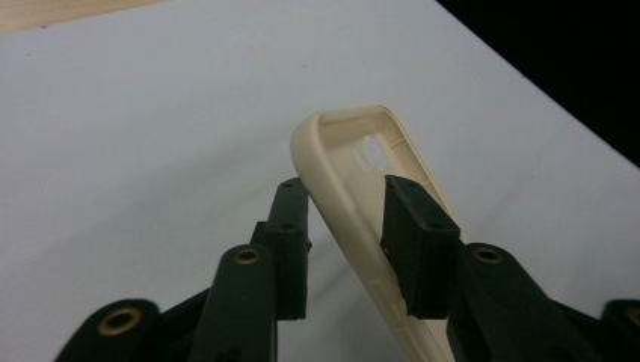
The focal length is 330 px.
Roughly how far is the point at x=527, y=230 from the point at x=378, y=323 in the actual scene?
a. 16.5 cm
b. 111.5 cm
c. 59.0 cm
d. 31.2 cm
a. 16.5 cm
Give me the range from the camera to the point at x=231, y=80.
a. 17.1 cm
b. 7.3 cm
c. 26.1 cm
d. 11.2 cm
c. 26.1 cm
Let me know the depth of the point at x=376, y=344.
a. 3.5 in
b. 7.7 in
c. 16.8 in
b. 7.7 in
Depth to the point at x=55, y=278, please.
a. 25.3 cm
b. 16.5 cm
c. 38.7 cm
b. 16.5 cm
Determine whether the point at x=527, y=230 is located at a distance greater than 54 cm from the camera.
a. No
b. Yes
a. No
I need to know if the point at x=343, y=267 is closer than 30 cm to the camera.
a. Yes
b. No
a. Yes
